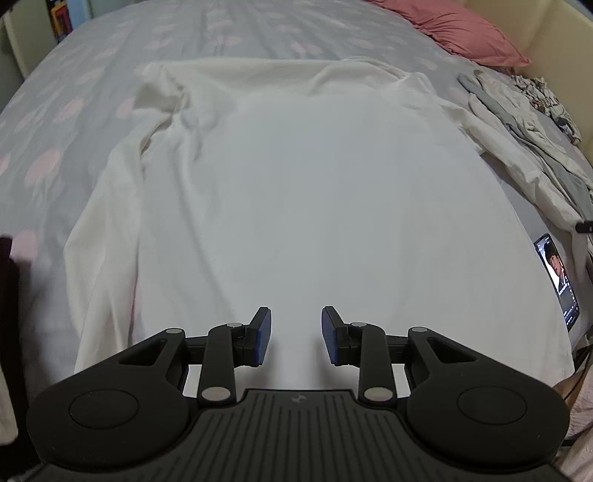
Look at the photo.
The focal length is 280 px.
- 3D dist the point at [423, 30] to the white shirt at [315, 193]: 102.4 cm
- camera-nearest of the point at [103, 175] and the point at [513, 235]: the point at [103, 175]
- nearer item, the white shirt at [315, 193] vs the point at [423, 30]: the white shirt at [315, 193]
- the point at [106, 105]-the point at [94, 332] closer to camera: the point at [94, 332]
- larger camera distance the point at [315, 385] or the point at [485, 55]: the point at [485, 55]
